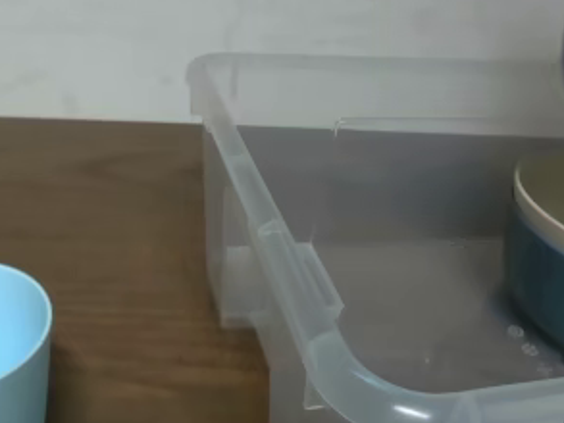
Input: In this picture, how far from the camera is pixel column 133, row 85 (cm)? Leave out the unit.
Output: 57.9
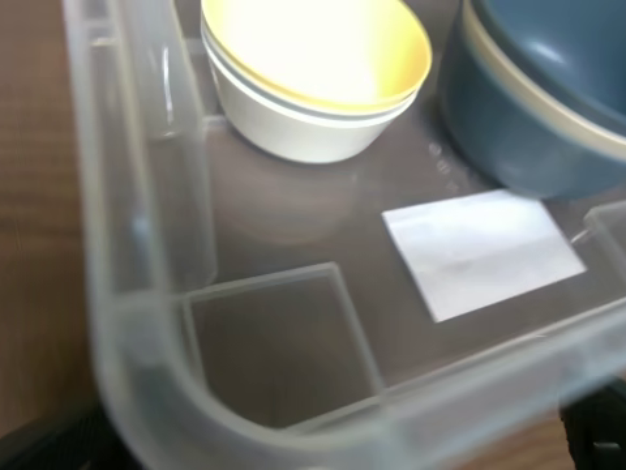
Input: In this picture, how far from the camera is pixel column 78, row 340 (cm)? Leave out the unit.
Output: 18.4
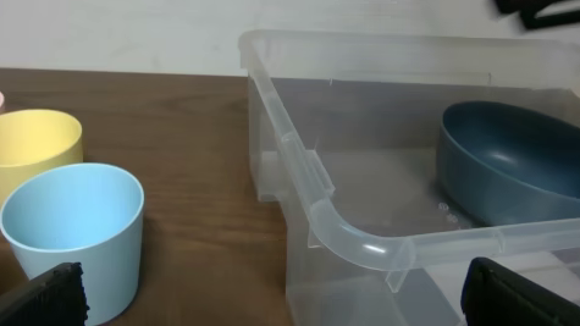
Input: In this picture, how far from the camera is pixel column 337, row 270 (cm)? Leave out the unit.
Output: 17.5
